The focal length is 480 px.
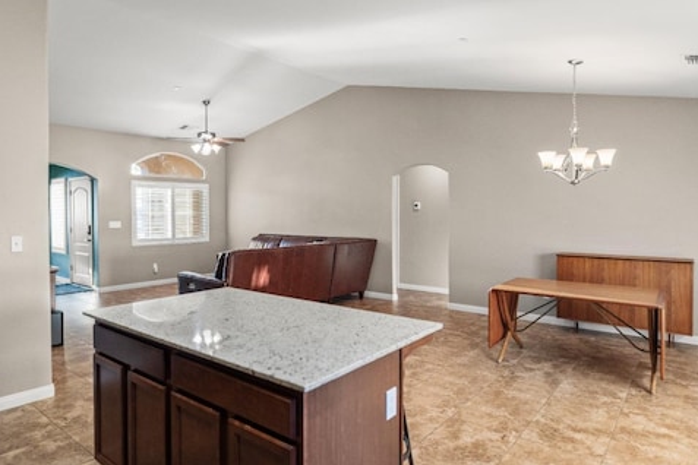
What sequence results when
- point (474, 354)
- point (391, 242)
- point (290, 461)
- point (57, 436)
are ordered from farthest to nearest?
point (391, 242) > point (474, 354) > point (57, 436) > point (290, 461)

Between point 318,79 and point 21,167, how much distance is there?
4.36 meters

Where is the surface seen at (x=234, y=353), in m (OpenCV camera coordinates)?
(-0.40, 0.42, 1.70)

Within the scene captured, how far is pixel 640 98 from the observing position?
5151 mm

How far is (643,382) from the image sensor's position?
3.97 metres

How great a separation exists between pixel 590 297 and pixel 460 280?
8.42ft

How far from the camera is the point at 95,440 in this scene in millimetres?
2356

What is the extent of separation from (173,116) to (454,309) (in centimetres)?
506

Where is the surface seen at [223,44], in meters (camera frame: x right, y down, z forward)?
(-1.41, -2.10, 5.24)

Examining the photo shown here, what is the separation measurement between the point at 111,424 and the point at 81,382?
5.88 feet

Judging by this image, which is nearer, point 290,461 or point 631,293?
point 290,461

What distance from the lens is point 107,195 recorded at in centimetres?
763

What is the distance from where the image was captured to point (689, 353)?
4.79 metres

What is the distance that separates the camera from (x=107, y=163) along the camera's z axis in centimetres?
760

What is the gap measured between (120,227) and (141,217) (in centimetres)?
41

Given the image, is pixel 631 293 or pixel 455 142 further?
pixel 455 142

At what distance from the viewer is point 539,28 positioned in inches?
130

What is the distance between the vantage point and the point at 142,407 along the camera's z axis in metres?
2.05

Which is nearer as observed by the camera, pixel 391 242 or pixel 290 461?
pixel 290 461

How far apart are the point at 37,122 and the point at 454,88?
184 inches

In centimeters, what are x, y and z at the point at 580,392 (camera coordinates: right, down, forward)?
(173, 120, 374)

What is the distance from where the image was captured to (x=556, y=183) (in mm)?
5685

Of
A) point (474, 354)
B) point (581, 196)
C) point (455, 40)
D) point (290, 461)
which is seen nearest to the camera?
point (290, 461)
